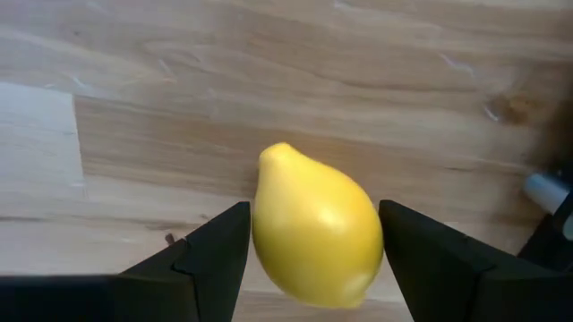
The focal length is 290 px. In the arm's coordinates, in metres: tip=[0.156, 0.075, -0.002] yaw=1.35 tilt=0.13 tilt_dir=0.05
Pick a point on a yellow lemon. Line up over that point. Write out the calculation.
Yellow lemon: pixel (314, 227)
Going straight down, the gripper lands at: (320, 209)
Offset right in the picture ≈ -0.005 m
Offset up in the picture ≈ 0.010 m, ignoring height (the point only appears below the landing spot because of the viewpoint)
Picture right, in the arm's axes = (cos(yaw), sin(yaw)) = (cos(1.35), sin(1.35)) = (0.219, 0.976)
Picture up, in the arm's axes = (-sin(yaw), cos(yaw)) = (-0.976, 0.219)
Move = offset right × picture right + offset up × picture up = -0.005 × (0.219, 0.976) + 0.010 × (-0.976, 0.219) = (-0.011, -0.003) m
New position = tip + move = (0.156, 0.075) + (-0.011, -0.003) = (0.145, 0.072) m
Length of the move = √((-0.011)² + (-0.003)²) = 0.011 m
Lined up before moving (within 0.02 m)? 0.011 < 0.02, so yes
